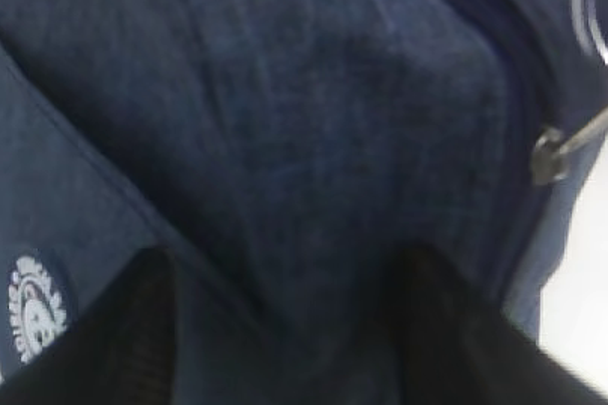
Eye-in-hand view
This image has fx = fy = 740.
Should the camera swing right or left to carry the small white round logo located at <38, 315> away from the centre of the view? right
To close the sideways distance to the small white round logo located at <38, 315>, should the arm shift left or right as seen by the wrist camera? left
